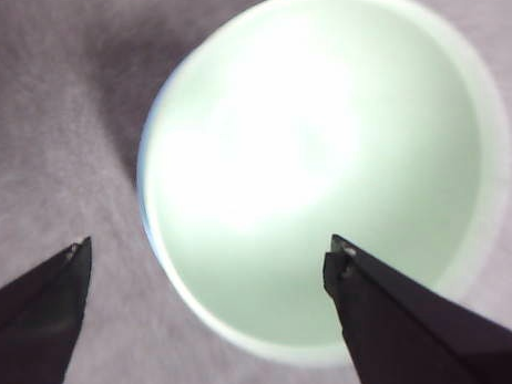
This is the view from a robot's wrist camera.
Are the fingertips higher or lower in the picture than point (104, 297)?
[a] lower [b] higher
b
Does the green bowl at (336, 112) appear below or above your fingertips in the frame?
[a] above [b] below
a
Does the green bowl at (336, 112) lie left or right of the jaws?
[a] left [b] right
b
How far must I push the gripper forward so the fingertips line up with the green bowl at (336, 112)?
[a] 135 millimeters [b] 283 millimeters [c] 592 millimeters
a
